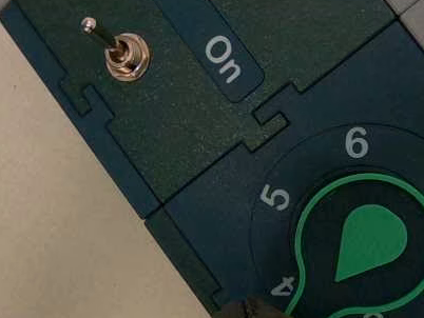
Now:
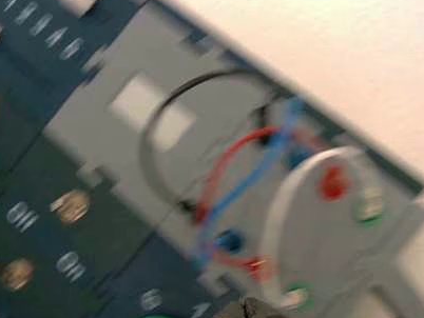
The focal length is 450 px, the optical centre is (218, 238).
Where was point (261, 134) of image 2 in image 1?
out of view
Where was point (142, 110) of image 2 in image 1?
out of view
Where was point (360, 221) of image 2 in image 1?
out of view
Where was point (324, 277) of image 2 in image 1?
out of view
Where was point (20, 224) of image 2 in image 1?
out of view
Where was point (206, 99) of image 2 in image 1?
out of view
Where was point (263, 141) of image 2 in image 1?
out of view
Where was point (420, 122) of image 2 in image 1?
out of view
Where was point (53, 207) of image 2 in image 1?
out of view
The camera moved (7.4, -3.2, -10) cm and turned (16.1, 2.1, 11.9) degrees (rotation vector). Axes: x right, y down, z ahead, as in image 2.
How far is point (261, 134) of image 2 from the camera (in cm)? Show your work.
Same point in image 1: out of view, so can't triangulate
Depth by eye ≈ 24.5 cm
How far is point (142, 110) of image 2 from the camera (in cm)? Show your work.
Same point in image 1: out of view, so can't triangulate
Depth by eye ≈ 26.5 cm
